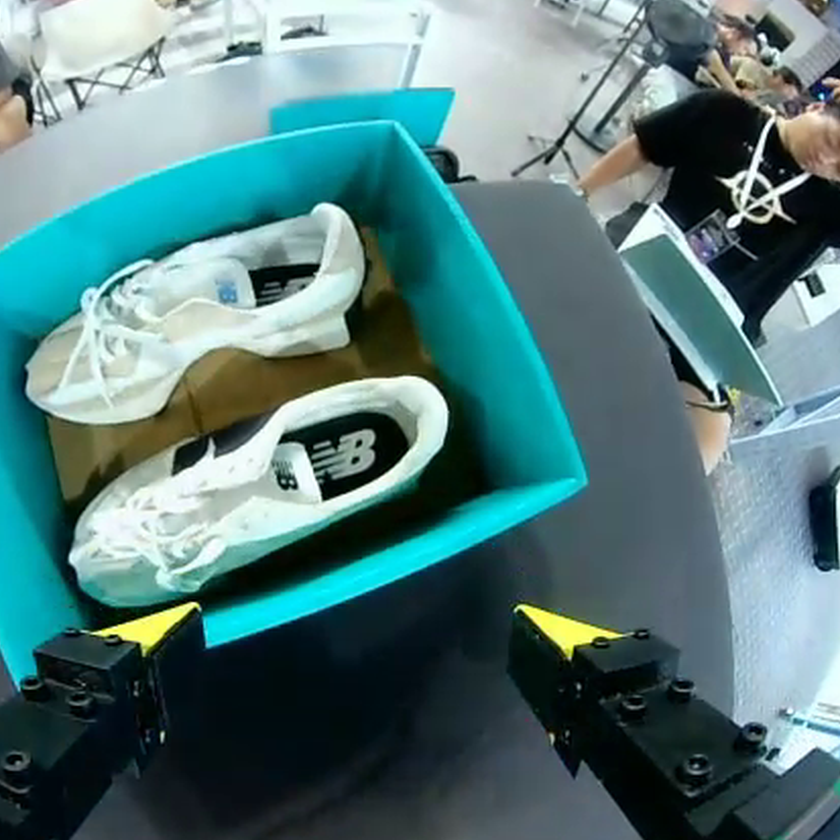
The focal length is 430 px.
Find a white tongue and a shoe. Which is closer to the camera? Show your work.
White tongue: pixel (291, 481), depth ≈ 24.4 cm
Shoe: pixel (269, 291), depth ≈ 31.5 cm
Comparison: 24.4 < 31.5
Closer: white tongue
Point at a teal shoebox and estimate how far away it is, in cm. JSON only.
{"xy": [367, 169], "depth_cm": 30.0}
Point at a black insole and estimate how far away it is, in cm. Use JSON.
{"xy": [354, 446], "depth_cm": 30.0}
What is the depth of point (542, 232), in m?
0.425
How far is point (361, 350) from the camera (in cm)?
36.1
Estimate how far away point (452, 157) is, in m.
0.873
